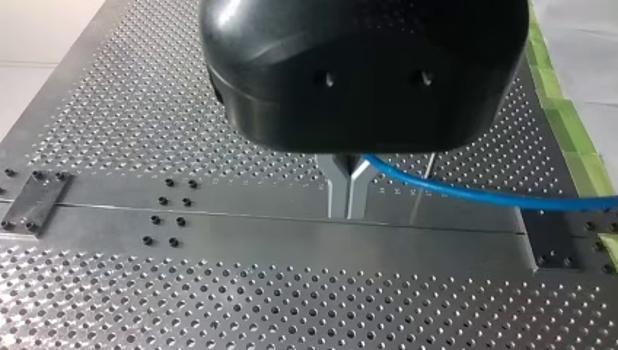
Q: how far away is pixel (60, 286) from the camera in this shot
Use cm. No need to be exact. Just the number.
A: 48
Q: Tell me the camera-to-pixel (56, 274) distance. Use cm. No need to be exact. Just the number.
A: 49
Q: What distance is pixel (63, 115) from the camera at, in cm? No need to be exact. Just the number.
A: 66
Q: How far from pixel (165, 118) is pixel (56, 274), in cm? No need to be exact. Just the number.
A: 27
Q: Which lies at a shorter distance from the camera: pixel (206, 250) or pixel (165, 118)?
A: pixel (206, 250)
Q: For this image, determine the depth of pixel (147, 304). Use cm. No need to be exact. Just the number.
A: 47
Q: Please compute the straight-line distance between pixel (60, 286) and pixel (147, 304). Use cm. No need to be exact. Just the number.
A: 10
